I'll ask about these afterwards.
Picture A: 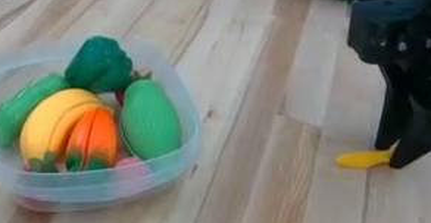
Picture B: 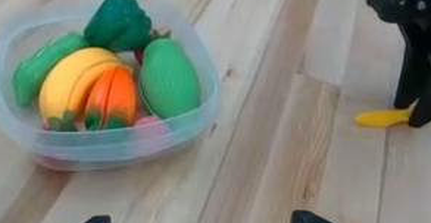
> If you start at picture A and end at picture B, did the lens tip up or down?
Down
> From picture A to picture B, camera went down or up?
Down
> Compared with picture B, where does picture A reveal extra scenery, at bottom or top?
Top
